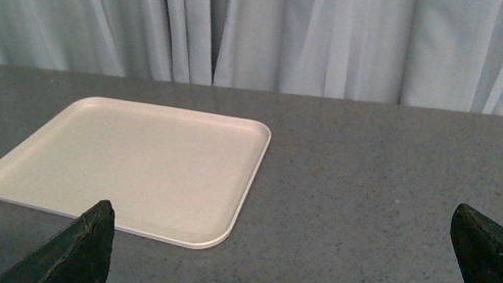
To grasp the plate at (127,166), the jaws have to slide left.
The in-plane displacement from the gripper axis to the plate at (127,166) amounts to 16.2 centimeters left and 23.0 centimeters down.
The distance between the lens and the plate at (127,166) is 50.6 centimeters.
